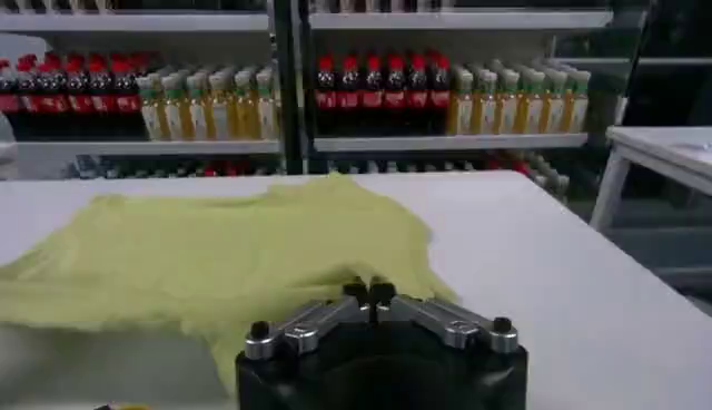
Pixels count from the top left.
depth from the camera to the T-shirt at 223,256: 46.0 cm
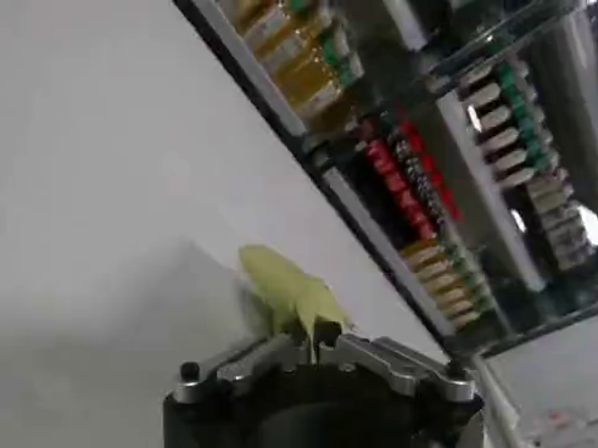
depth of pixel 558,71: 119.3 cm
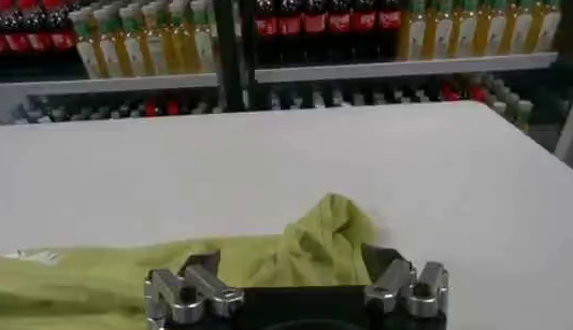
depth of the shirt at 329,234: 32.5 cm
